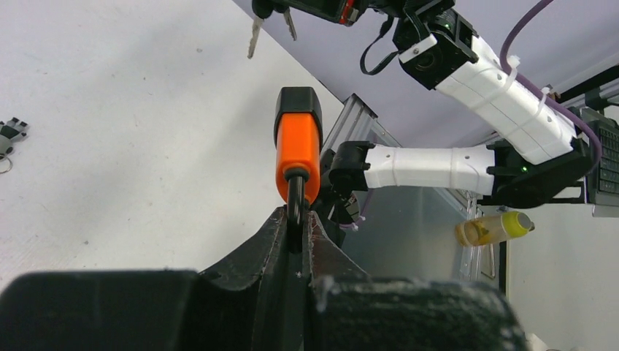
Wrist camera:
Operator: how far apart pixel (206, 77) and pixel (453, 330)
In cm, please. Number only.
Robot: 64.5
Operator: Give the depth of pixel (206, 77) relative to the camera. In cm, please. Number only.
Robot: 60.4
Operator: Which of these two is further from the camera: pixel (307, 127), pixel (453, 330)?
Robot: pixel (307, 127)
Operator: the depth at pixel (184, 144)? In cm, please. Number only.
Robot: 53.5
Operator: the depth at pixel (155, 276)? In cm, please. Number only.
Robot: 3.4
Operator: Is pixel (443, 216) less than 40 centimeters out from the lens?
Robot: No.
